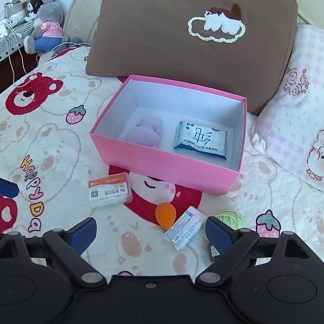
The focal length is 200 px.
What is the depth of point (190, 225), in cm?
35.8
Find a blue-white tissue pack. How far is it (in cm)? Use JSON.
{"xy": [200, 141], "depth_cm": 44.8}
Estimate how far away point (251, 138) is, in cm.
46.2
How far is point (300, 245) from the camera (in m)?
0.07
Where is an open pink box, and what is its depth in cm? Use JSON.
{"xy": [165, 167], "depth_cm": 37.2}
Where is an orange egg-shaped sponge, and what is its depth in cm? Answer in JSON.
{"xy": [165, 214], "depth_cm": 36.7}
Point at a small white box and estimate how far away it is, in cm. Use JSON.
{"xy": [186, 227], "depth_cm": 35.7}
